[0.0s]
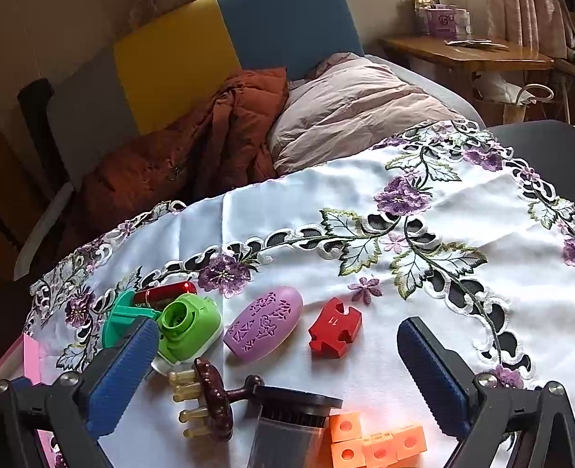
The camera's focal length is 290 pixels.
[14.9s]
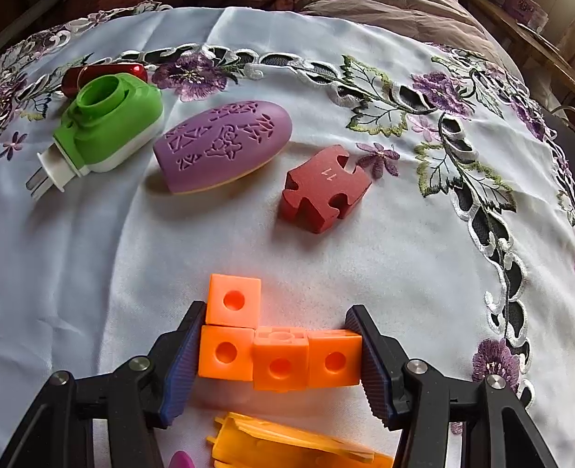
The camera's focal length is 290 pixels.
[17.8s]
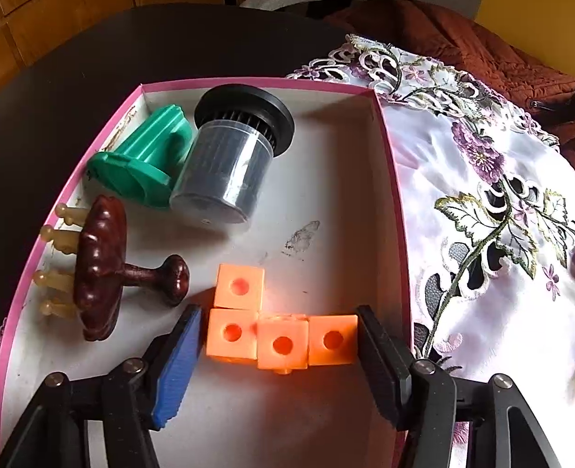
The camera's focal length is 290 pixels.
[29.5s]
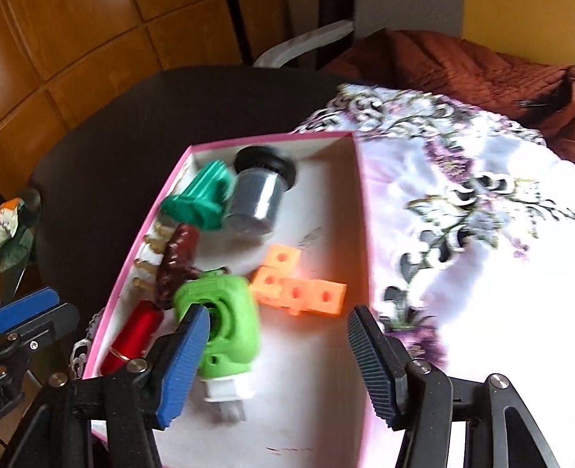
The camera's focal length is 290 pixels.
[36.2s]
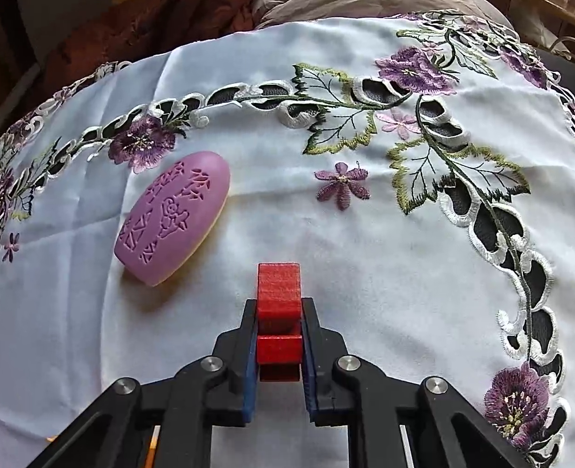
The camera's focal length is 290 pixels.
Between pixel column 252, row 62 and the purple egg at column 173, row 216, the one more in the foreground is the purple egg at column 173, row 216.
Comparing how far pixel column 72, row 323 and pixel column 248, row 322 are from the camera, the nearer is pixel column 248, row 322.
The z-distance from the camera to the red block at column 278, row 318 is 9.9cm.
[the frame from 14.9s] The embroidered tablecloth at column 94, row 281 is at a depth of 11.3cm.
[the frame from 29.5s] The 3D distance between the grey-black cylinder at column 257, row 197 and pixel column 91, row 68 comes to 86.0cm.
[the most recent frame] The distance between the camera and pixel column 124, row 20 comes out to 41.2cm.
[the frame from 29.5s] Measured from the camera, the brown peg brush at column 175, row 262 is 17.5cm away.
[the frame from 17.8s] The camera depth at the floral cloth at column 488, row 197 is 17.8cm.
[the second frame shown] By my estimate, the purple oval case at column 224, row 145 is 12.7cm from the camera.
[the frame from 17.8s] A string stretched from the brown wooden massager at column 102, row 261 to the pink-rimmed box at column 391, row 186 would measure 13.5cm.
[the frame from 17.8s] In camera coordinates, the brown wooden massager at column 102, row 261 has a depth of 8.9cm.
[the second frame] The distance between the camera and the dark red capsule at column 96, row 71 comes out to 14.4cm.
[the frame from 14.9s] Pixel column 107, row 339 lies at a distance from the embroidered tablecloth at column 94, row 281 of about 2.9cm.
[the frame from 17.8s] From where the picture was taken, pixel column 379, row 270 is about 13.9cm away.
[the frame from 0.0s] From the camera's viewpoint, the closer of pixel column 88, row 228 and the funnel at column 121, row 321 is the funnel at column 121, row 321.
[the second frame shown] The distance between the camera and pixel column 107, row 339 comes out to 10.4cm.
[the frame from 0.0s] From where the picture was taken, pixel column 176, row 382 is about 16.9cm away.
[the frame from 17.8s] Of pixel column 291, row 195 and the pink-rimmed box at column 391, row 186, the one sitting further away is pixel column 291, row 195.
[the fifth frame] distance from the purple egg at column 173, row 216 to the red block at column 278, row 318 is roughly 6.6cm
